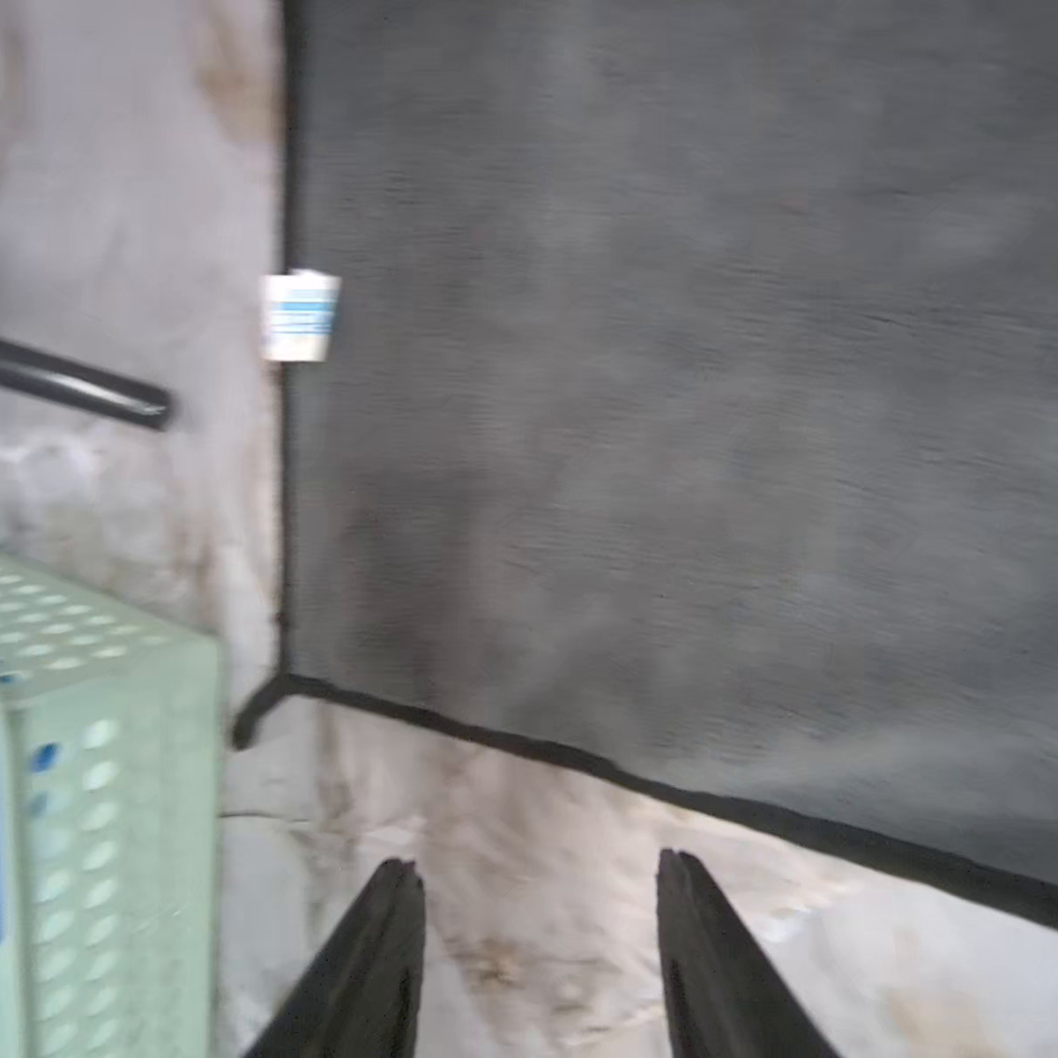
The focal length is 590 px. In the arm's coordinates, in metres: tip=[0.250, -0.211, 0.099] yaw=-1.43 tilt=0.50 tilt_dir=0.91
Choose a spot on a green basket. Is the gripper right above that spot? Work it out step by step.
Green basket: pixel (86, 685)
Spot straight below the gripper: (649, 691)
Offset right in the picture ≈ -0.167 m
Offset up in the picture ≈ -0.001 m
Picture right, in the arm's axes = (cos(yaw), sin(yaw)) = (cos(-1.43), sin(-1.43)) = (0.140, -0.990)
Picture up, in the arm's axes = (-sin(yaw), cos(yaw)) = (0.990, 0.140)
Move = offset right * picture right + offset up * picture up = -0.167 * (0.140, -0.990) + (-0.001) * (0.990, 0.140) = (-0.024, 0.165) m
Target = tip + move = (0.250, -0.211) + (-0.024, 0.165) = (0.226, -0.046) m
Length of the move = sqrt((-0.024)^2 + 0.165^2) = 0.167 m
Lined up (within 0.02 m)? 0.167 >= 0.02, so no
